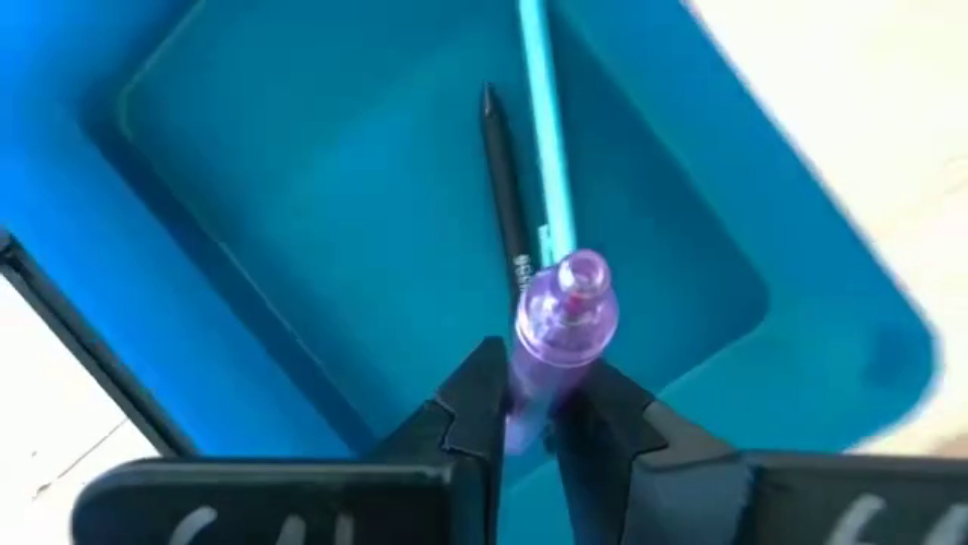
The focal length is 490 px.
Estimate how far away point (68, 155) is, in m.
0.183
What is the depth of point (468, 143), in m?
0.189
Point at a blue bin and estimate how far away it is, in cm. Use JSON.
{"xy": [247, 206], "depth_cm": 20.6}
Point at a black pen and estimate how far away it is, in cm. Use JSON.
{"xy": [495, 129], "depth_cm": 18.2}
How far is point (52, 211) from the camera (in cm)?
16.2
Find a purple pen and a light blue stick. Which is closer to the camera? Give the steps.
Purple pen: pixel (566, 320), depth ≈ 7.3 cm
Light blue stick: pixel (549, 137), depth ≈ 17.9 cm
Comparison: 7.3 < 17.9
Answer: purple pen
